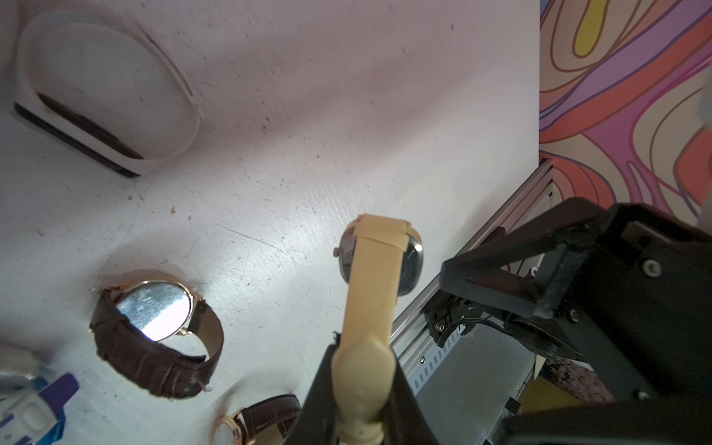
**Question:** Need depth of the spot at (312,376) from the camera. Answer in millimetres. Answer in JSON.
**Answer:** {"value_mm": 242}

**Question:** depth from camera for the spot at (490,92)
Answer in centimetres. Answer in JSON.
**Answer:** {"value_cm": 32.0}

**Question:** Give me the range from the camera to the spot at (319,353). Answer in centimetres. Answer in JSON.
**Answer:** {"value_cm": 24.1}

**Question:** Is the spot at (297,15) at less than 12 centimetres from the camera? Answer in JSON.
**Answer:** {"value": false}

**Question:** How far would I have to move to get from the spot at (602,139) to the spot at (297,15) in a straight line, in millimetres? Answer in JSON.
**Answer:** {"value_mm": 519}

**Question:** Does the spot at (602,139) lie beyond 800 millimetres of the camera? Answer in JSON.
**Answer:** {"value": false}

